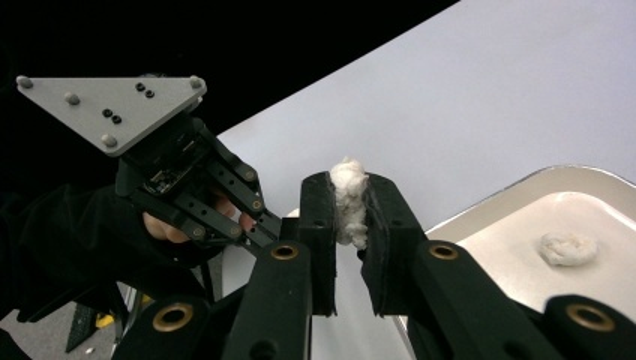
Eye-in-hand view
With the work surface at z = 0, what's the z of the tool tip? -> The tips are 0.128 metres up.
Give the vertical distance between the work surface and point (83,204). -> It's 0.093 metres up.
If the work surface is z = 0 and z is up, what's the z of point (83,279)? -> It's 0.037 metres up.
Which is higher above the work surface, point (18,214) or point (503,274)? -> It's point (18,214).
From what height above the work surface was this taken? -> The camera is at 0.205 metres.
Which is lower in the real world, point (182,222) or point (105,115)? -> It's point (182,222).
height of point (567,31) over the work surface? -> Its height is 0.000 metres.
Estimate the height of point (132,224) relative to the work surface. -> Its height is 0.072 metres.
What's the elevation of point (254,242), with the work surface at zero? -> Its height is 0.070 metres.
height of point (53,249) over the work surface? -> It's 0.075 metres up.
